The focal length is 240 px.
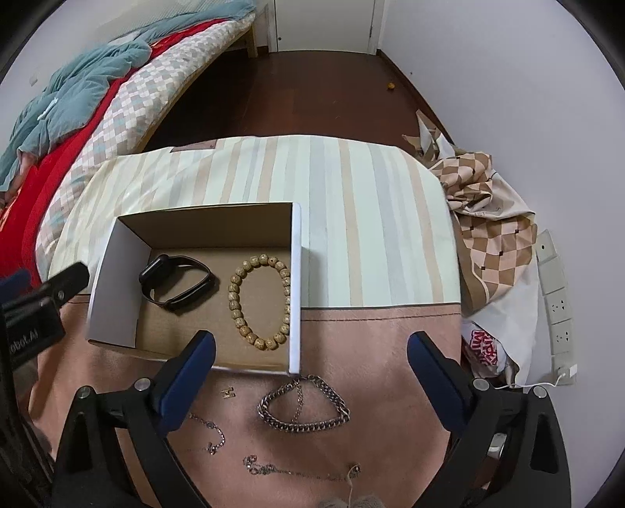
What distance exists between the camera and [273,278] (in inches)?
8.75

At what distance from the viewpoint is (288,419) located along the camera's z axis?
0.577ft

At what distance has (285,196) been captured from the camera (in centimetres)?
26.0

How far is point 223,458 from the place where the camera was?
0.513ft

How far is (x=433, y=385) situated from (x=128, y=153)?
0.613 meters

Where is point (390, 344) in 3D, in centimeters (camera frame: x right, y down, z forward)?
(7.1, 7.1, 20.1)

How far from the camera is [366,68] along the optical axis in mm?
1299

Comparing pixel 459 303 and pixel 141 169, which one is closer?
pixel 459 303

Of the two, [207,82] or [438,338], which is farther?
[207,82]

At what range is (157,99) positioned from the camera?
1.362 ft

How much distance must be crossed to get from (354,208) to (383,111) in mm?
1154

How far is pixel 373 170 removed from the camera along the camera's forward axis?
271 millimetres

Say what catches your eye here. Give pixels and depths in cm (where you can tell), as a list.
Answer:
- open cardboard box [295,273]: 15.1 cm
- small charm [227,393]: 18.2 cm
- heavy silver chain bracelet [302,406]
- black wristband [175,283]: 21.7 cm
- wooden bead bracelet [259,303]

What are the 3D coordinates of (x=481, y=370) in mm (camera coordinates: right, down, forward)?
(478, 295, 504)

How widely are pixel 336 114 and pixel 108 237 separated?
1.164 metres

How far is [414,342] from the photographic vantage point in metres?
0.100

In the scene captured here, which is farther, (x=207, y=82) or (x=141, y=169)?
(x=207, y=82)

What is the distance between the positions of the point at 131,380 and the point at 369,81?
69.07 inches
